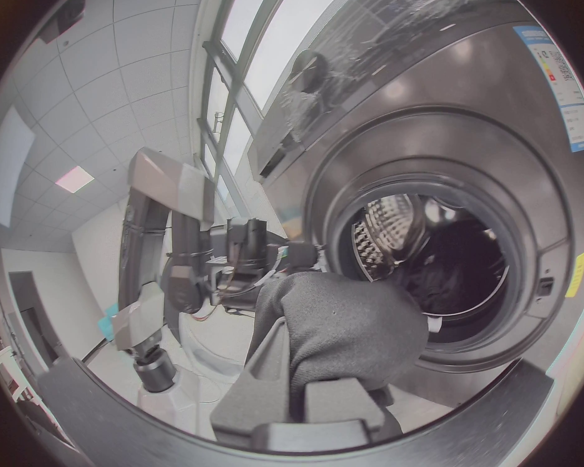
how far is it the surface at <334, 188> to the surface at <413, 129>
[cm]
13.7 cm
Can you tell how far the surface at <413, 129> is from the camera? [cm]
11.7 cm
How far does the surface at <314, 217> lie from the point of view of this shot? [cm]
31.0 cm
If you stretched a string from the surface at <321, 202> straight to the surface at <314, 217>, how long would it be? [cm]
4.1 cm
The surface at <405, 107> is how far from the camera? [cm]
10.8 cm
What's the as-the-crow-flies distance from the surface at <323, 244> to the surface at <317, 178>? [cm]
14.1 cm
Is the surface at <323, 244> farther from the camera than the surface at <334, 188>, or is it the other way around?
the surface at <323, 244>
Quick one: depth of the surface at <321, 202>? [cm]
27.7 cm
